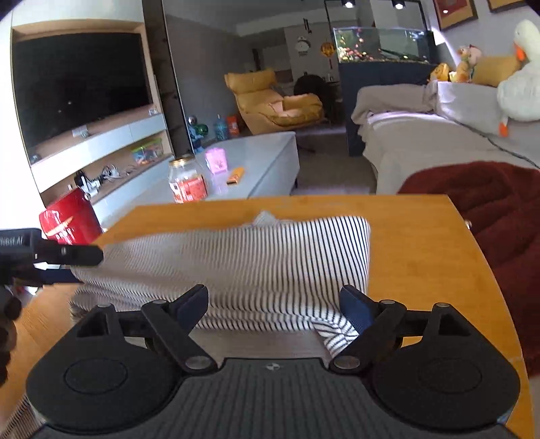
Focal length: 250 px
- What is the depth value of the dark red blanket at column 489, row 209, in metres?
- Roughly 0.288 metres from the viewpoint.
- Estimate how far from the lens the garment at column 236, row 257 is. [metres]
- The garment at column 236, row 257 sits about 0.220 metres away.
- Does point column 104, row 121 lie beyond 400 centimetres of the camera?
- no
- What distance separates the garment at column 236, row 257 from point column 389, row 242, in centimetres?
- They're about 15.9 centimetres apart.
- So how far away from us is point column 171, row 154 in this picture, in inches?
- 105.3 inches from the camera.
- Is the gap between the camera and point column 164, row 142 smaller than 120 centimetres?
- no
